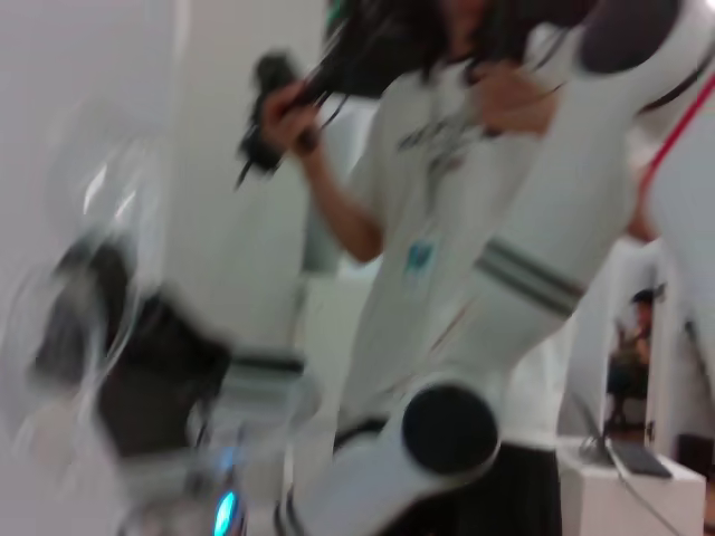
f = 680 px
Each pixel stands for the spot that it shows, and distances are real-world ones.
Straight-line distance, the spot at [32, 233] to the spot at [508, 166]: 64.9 cm.
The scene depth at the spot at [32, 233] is 70.6 cm.
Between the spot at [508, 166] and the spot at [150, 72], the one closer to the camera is the spot at [150, 72].
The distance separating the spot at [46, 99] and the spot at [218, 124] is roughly 117.6 cm.
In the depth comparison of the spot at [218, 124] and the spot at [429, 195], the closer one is the spot at [429, 195].
